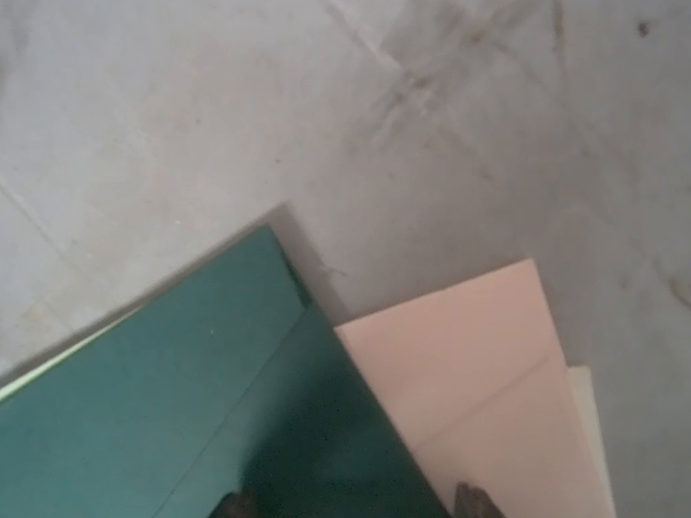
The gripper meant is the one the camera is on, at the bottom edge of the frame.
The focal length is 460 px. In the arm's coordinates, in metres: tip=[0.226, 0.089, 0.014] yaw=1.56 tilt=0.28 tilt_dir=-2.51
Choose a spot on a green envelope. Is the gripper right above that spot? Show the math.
Green envelope: at (218, 397)
Spot straight below the gripper: (357, 513)
Offset right in the image ≈ -0.028 m
Offset up in the image ≈ 0.023 m
Image right, in the arm's axes = (cos(yaw), sin(yaw)) = (cos(1.56), sin(1.56)) = (0.011, 1.000)
Image up, in the arm's axes = (-sin(yaw), cos(yaw)) = (-1.000, 0.011)
Move = offset right × image right + offset up × image up = -0.028 × (0.011, 1.000) + 0.023 × (-1.000, 0.011) = (-0.023, -0.028) m
New position = tip + move = (0.226, 0.089) + (-0.023, -0.028) = (0.203, 0.061) m
Distance to move = √((-0.023)² + (-0.028)²) = 0.036 m
Lined up (within 0.02 m)? 0.036 ≥ 0.02, so no
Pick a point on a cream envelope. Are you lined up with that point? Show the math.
Cream envelope: at (493, 414)
Spot straight below the gripper: (357, 513)
Offset right in the image ≈ 0.026 m
Offset up in the image ≈ 0.022 m
Image right, in the arm's axes = (cos(yaw), sin(yaw)) = (cos(1.56), sin(1.56)) = (0.011, 1.000)
Image up, in the arm's axes = (-sin(yaw), cos(yaw)) = (-1.000, 0.011)
Move = offset right × image right + offset up × image up = 0.026 × (0.011, 1.000) + 0.022 × (-1.000, 0.011) = (-0.022, 0.026) m
New position = tip + move = (0.226, 0.089) + (-0.022, 0.026) = (0.204, 0.115) m
Distance to move = √((-0.022)² + 0.026²) = 0.034 m
Lined up (within 0.02 m)? 0.034 ≥ 0.02, so no
